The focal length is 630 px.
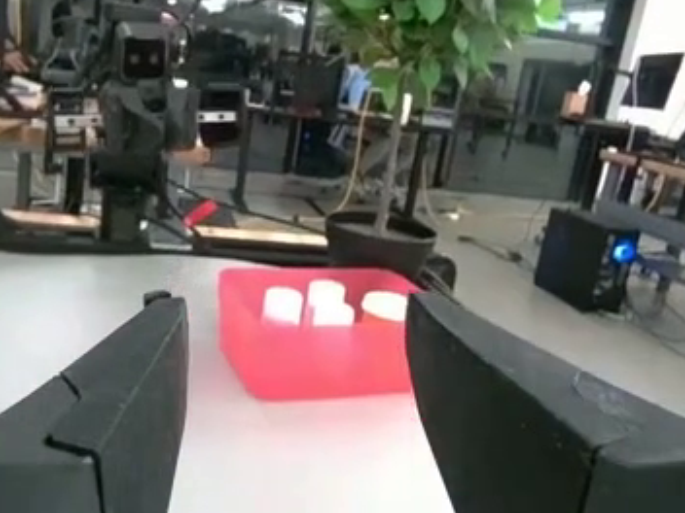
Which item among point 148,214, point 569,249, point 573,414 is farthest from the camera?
point 569,249

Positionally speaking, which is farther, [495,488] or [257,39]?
[257,39]

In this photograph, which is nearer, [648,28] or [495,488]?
[495,488]

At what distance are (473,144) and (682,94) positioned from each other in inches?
61.49

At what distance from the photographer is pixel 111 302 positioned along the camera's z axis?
60.0cm

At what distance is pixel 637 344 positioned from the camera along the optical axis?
3181mm

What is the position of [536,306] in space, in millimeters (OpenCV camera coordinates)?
(999, 254, 3507)

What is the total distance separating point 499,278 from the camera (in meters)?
3.861

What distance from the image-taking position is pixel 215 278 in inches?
27.73

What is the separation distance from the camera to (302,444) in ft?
1.448

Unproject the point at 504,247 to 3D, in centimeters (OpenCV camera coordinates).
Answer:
(110.1, -6.8, 456.4)

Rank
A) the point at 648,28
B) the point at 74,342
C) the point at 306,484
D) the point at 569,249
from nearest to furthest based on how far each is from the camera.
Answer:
1. the point at 306,484
2. the point at 74,342
3. the point at 569,249
4. the point at 648,28

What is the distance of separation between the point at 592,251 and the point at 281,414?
3.350 meters

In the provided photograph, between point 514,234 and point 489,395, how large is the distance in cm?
495.1

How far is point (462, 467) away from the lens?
90 millimetres

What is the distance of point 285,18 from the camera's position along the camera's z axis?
4211 mm

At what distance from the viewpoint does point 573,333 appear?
3217 mm

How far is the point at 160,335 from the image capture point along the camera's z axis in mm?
86

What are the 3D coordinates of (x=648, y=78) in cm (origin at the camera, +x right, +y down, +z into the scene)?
(182.2, -107.6, 400.1)

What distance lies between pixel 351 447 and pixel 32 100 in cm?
184.5

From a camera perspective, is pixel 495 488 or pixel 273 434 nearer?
pixel 495 488

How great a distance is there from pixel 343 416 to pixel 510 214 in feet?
16.562

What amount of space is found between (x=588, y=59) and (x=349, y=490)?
17.151 ft
